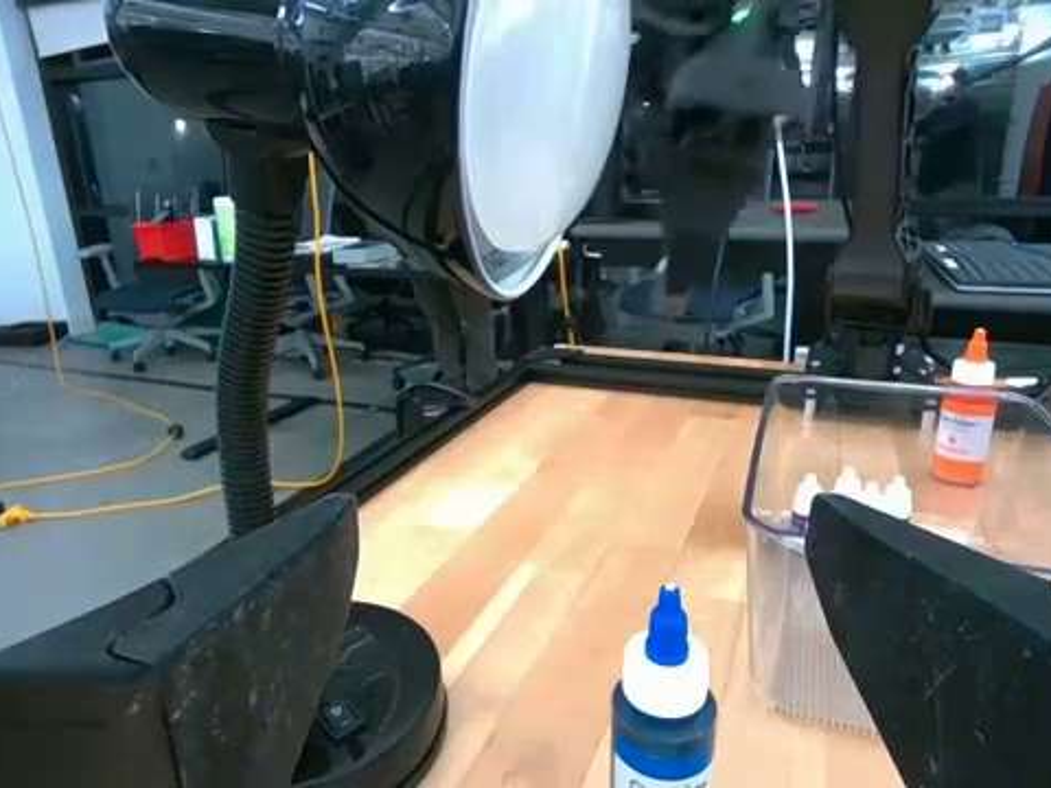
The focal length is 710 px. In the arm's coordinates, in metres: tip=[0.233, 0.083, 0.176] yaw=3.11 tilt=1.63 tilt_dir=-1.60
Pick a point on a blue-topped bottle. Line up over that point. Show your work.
Blue-topped bottle: at (662, 679)
Going straight down, the gripper lands: below the image
Error right in the image: about 0.030 m
Error up in the image: about 0.083 m
Image right, in the arm's axes = (cos(yaw), sin(yaw)) = (cos(3.11), sin(3.11)) = (-1.000, 0.032)
Image up, in the arm's axes = (-sin(yaw), cos(yaw)) = (-0.032, -1.000)
Move = error right * image right + error up * image up = 0.030 * (-1.000, 0.032) + 0.083 * (-0.032, -1.000) = (-0.033, -0.082) m
New position = tip + move = (0.233, 0.083) + (-0.033, -0.082) = (0.200, 0.001) m
Length of the move = sqrt((-0.033)^2 + (-0.082)^2) = 0.088 m
Lined up already (within 0.02 m)? 0.088 >= 0.02, so no
